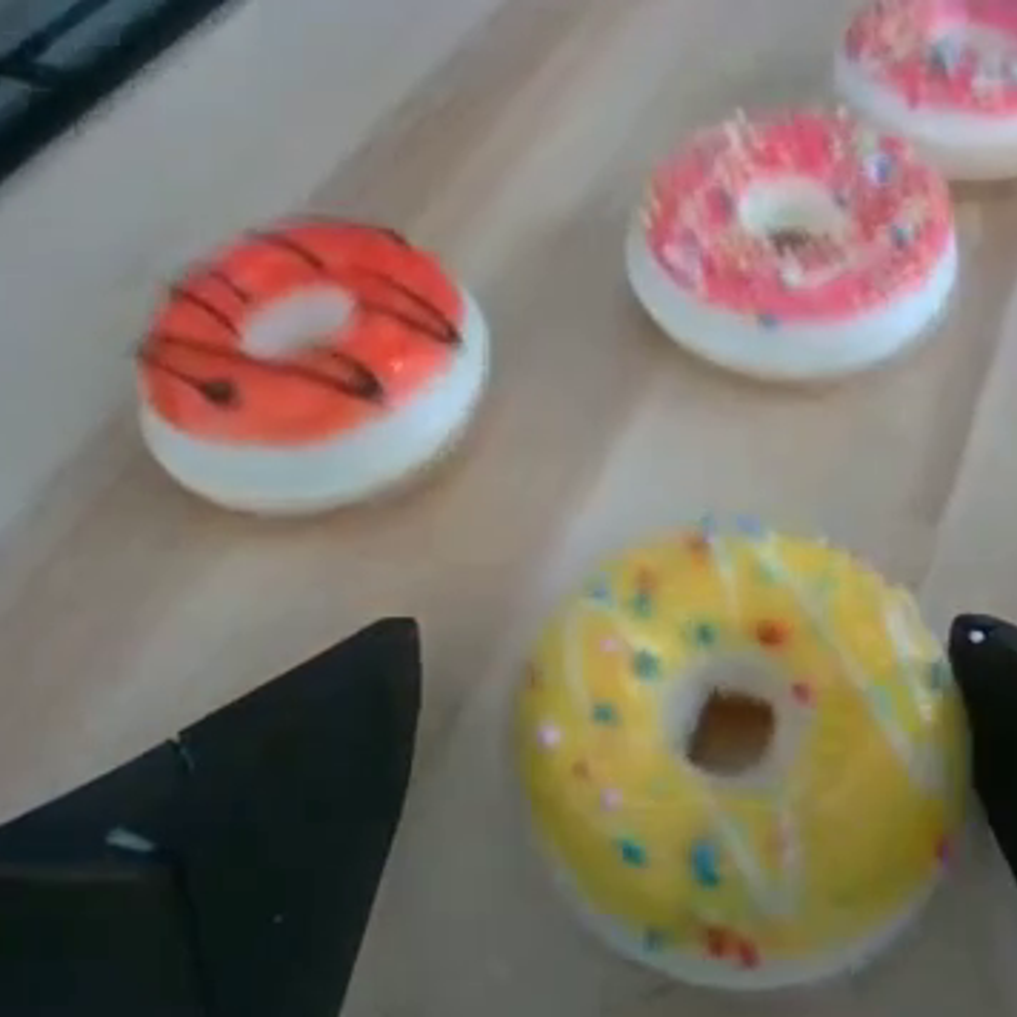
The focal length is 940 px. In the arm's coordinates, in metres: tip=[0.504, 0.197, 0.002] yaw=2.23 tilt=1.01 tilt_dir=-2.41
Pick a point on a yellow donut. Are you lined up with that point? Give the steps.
Yellow donut: at (741, 749)
Where the gripper would land if it went straight down: (707, 666)
Offset right in the image ≈ 0.003 m
Offset up in the image ≈ -0.012 m
Image right, in the arm's axes = (cos(yaw), sin(yaw)) = (cos(2.23), sin(2.23)) = (-0.612, 0.790)
Image up, in the arm's axes = (-sin(yaw), cos(yaw)) = (-0.790, -0.612)
Move = offset right × image right + offset up × image up = 0.003 × (-0.612, 0.790) + (-0.012) × (-0.790, -0.612) = (0.008, 0.010) m
Target = tip + move = (0.504, 0.197) + (0.008, 0.010) = (0.512, 0.207) m
Distance to move = √(0.008² + 0.010²) = 0.013 m
Lined up (within 0.02 m)? 0.013 < 0.02, so yes
